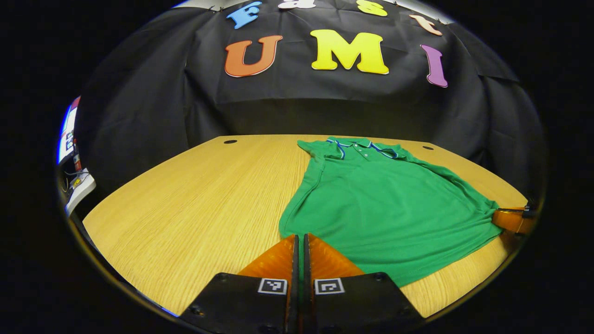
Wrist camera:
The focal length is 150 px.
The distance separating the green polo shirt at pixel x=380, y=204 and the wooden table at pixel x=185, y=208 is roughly 11.3 inches.
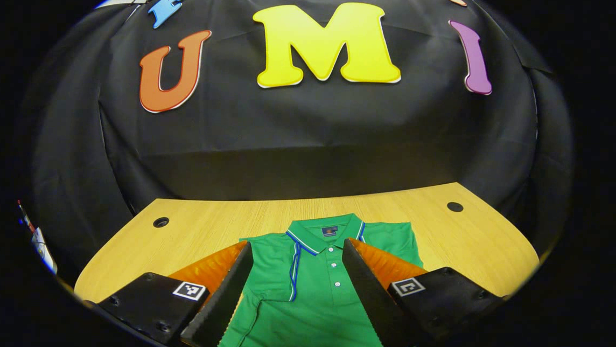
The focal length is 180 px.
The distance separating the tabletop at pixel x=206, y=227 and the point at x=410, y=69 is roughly 25.3 inches.
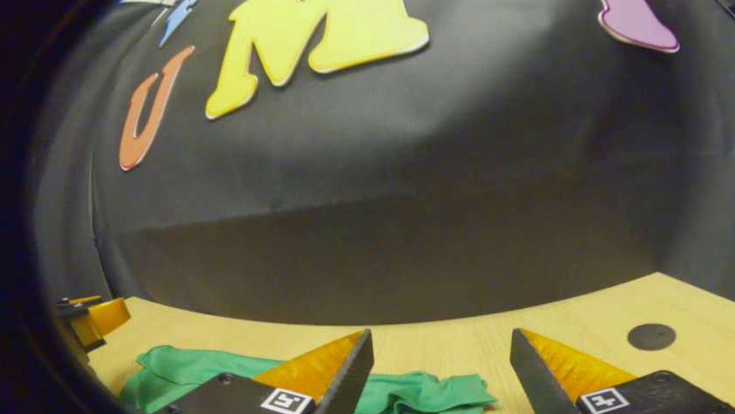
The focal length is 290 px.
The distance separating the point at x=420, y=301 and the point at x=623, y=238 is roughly 10.5 inches.
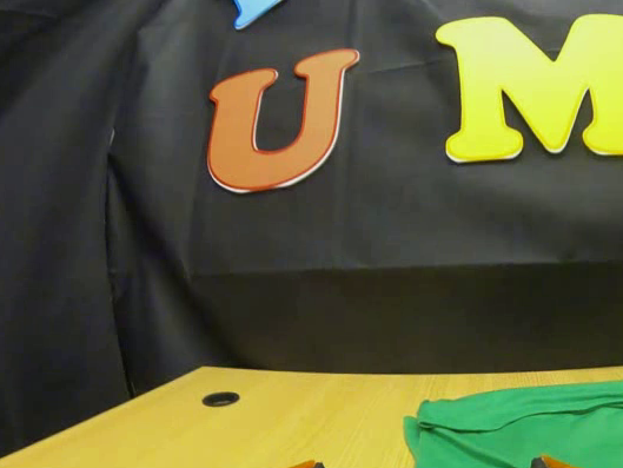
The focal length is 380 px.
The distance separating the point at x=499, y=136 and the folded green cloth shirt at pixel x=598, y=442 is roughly 16.9 inches.
